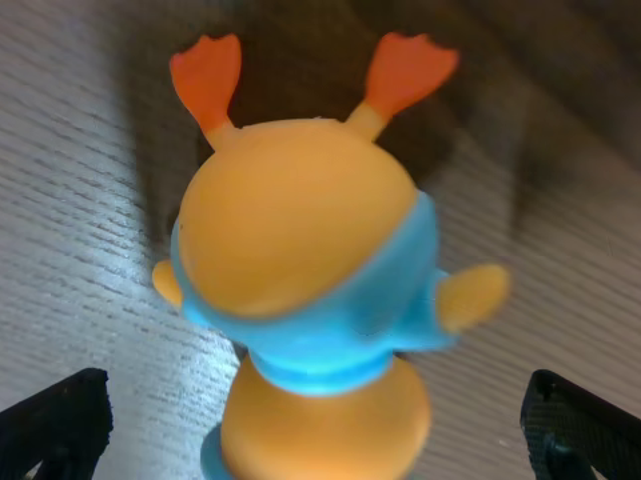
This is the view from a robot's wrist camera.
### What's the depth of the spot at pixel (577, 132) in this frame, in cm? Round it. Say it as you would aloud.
eleven centimetres

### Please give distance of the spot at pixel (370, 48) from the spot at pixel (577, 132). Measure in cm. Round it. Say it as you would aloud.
six centimetres

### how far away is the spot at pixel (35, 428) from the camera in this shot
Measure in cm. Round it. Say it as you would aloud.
seven centimetres

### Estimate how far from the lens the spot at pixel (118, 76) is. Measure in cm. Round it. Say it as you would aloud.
ten centimetres

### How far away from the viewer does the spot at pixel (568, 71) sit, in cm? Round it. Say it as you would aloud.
eleven centimetres

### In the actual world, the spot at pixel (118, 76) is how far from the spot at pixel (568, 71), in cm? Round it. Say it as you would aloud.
eleven centimetres

